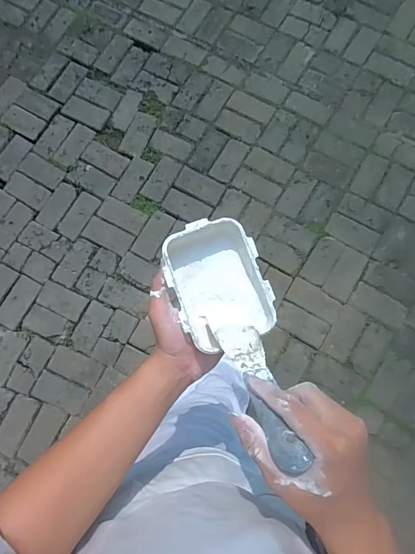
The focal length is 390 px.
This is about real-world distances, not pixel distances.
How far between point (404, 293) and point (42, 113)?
1642mm

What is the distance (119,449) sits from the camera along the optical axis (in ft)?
1.28

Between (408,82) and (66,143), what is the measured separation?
4.870 ft

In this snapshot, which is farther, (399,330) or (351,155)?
(351,155)

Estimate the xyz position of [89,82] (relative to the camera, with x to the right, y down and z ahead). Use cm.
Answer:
(-51.3, -84.6, 169.9)

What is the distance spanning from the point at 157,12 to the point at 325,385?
5.719ft

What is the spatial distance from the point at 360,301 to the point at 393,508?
2.265 feet

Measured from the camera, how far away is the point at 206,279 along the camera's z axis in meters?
0.47

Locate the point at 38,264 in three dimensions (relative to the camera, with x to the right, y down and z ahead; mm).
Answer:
(-663, -50, 1530)

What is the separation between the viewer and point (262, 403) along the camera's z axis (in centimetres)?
33.6

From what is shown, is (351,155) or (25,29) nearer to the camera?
(351,155)

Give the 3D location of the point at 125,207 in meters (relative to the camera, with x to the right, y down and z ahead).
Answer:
(-0.331, -0.281, 1.578)

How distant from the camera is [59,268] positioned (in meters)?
1.53

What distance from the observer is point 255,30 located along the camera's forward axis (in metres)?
1.74

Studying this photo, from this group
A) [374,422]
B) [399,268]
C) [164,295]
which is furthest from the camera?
[399,268]

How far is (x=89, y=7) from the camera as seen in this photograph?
1768mm

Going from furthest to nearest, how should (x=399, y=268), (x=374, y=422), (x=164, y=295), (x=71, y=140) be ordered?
(x=71, y=140), (x=399, y=268), (x=374, y=422), (x=164, y=295)

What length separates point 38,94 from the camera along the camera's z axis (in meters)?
1.69

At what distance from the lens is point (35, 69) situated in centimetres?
171.6

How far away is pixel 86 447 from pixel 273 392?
0.19 metres

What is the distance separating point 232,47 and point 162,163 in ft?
2.06

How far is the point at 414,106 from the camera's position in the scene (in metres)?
1.66

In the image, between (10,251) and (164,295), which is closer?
(164,295)
